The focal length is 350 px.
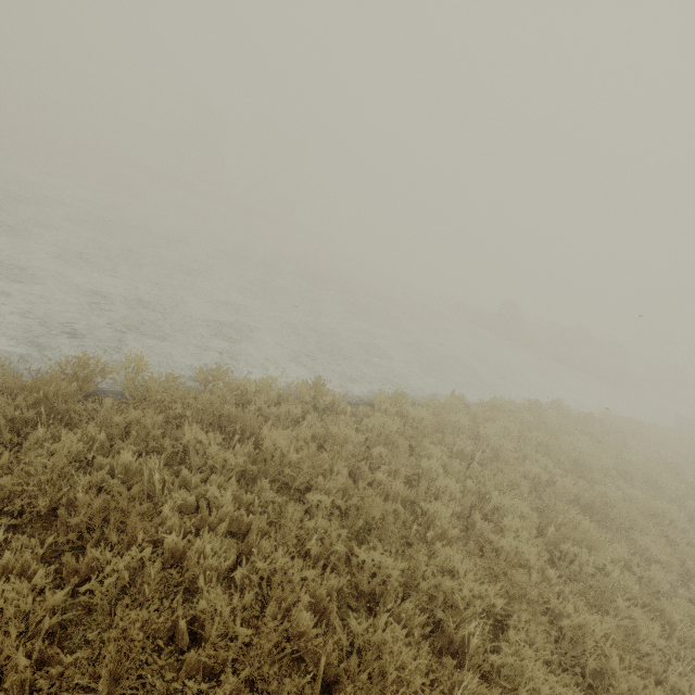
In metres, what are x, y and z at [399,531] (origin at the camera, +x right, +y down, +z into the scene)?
(0.70, 2.50, 4.71)

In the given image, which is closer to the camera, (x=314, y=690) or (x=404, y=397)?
(x=314, y=690)

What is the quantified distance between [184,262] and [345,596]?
13.5 metres

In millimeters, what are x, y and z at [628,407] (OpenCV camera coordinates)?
(16838, 3615, 20844)

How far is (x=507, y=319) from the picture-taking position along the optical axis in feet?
104

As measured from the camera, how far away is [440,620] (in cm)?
375

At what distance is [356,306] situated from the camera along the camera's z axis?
18.2m

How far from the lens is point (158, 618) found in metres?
2.70

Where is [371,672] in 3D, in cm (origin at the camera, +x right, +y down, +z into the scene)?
(20, 261, 279)

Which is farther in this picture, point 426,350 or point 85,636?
point 426,350

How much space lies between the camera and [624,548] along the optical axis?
569cm

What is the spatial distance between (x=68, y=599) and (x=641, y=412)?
88.7ft

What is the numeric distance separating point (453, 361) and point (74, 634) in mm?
14466

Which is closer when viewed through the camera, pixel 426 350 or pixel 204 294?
pixel 204 294

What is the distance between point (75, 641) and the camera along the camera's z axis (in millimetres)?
2551

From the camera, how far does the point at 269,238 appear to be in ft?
110

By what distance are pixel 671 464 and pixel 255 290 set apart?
15028 mm

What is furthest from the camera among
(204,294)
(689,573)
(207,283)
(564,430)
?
(207,283)

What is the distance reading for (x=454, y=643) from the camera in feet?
11.2

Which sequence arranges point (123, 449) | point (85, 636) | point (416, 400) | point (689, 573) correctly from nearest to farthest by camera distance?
point (85, 636) → point (123, 449) → point (689, 573) → point (416, 400)

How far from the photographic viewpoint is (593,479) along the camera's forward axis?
306 inches
